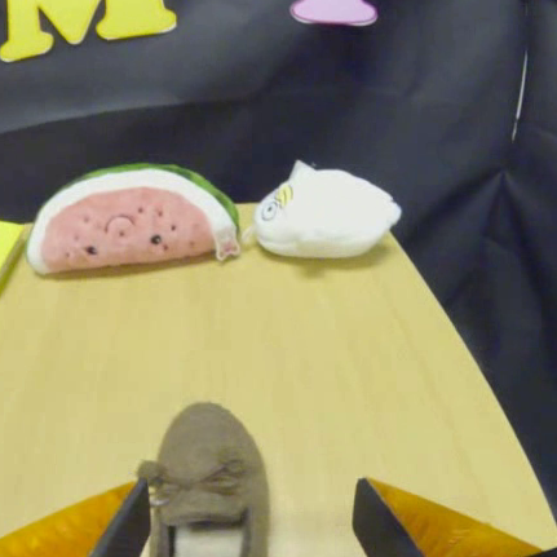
Operator: Could you tell me whether the white plush at 326,211 would fit into a gap 10cm wide? Write 1 for yes and 0 for no.
Robot: 0
Operator: Give me the depth of the white plush at 326,211.
Robot: around 52.0cm
Operator: Let me check the distance from the table at 252,350 to the watermelon plush at 133,219.
Robot: around 25.1cm
